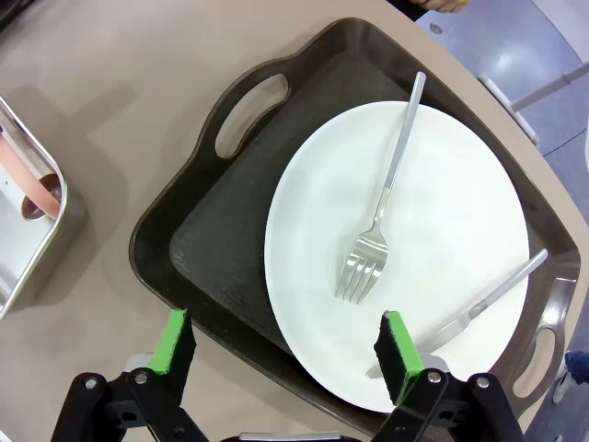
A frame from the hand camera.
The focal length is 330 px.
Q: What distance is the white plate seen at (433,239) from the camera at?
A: 263mm
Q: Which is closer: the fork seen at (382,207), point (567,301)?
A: The fork seen at (382,207)
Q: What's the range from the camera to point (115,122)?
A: 234mm
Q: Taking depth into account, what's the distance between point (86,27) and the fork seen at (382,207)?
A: 323mm
